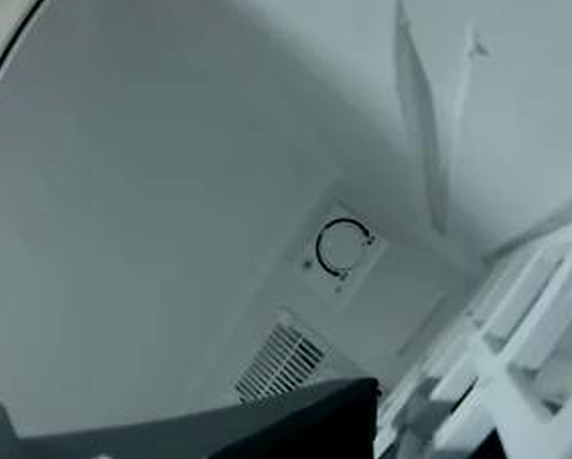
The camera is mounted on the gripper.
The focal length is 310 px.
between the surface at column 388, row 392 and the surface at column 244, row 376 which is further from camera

the surface at column 244, row 376

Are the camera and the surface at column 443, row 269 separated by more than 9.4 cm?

yes

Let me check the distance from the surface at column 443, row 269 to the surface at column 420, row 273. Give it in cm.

roughly 1.7 cm

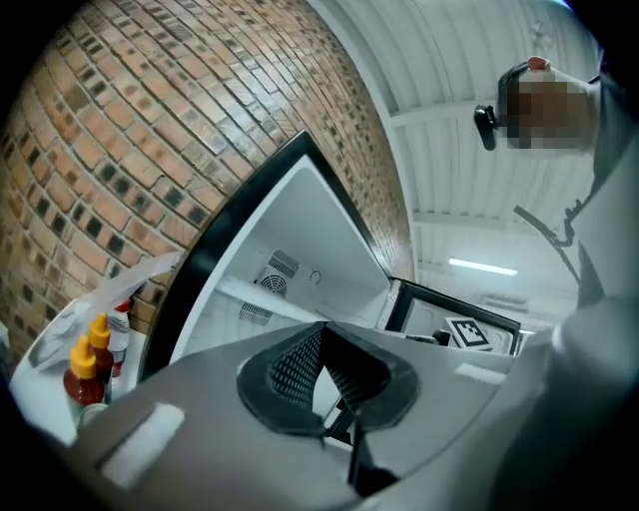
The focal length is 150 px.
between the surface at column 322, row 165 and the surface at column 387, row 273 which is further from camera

the surface at column 387, row 273

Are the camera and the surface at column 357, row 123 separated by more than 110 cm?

no

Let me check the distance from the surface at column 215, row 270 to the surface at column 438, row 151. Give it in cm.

roughly 202.9 cm

